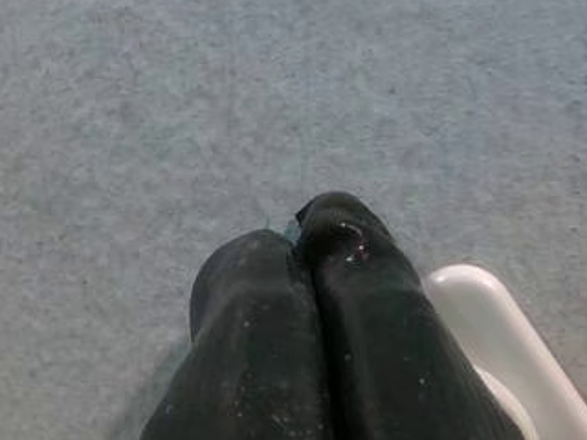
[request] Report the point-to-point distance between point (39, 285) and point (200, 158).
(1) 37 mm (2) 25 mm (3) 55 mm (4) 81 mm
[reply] (1)
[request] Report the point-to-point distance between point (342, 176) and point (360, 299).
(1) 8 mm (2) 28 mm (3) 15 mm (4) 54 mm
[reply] (2)
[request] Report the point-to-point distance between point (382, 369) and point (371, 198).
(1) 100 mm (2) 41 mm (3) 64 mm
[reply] (2)
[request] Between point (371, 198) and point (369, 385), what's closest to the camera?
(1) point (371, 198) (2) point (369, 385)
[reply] (2)
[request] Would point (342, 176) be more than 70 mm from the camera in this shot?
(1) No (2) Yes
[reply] (2)
